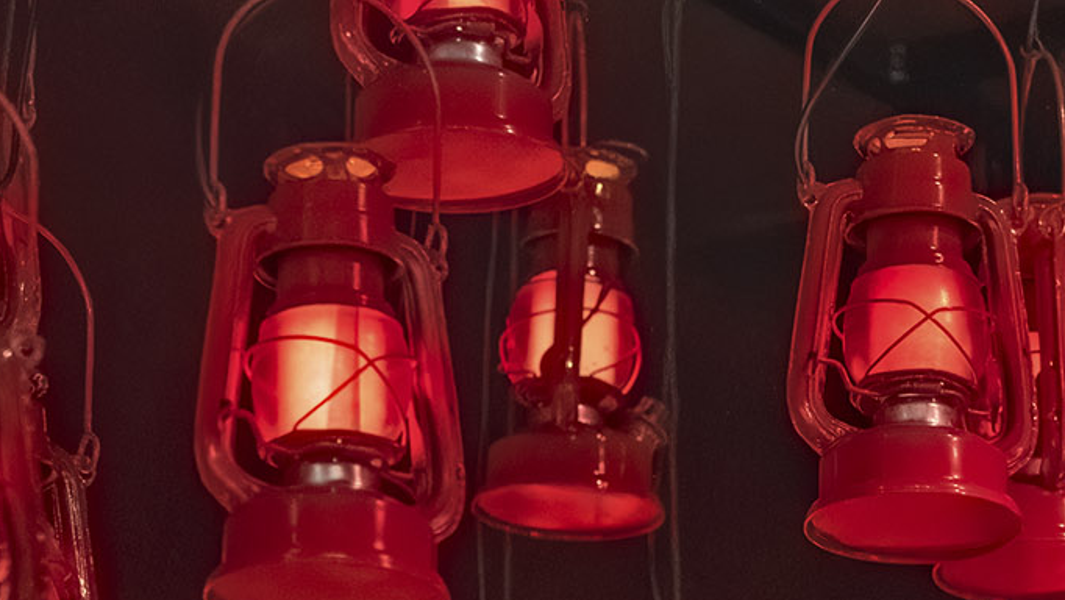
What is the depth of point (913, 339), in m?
2.936
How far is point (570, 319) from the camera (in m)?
3.238
